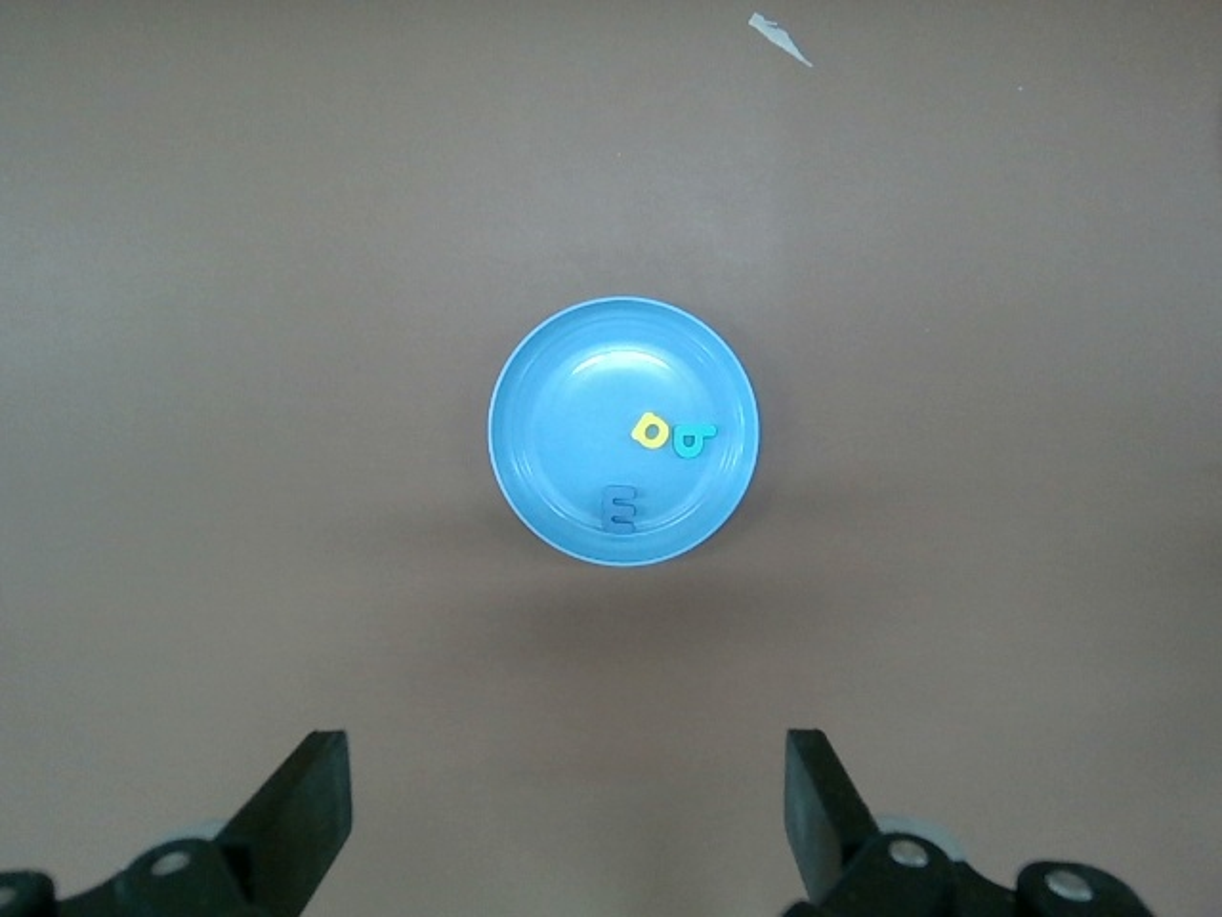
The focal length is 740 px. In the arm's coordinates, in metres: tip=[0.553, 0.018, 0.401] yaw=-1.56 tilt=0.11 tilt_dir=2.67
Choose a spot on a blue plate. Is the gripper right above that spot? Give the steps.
Blue plate: pixel (621, 419)
Where the gripper would land: (630, 450)
Gap right in the image ≈ -0.007 m
Gap up in the image ≈ 0.023 m
Image right, in the arm's axes = (cos(yaw), sin(yaw)) = (cos(-1.56), sin(-1.56)) = (0.011, -1.000)
Image up, in the arm's axes = (-sin(yaw), cos(yaw)) = (1.000, 0.011)
Move = gap right × image right + gap up × image up = -0.007 × (0.011, -1.000) + 0.023 × (1.000, 0.011) = (0.023, 0.007) m
Target = tip + move = (0.553, 0.018) + (0.023, 0.007) = (0.576, 0.025) m
Length of the move = √(0.023² + 0.007²) = 0.024 m
Lined up (within 0.02 m)? 0.024 ≥ 0.02, so no
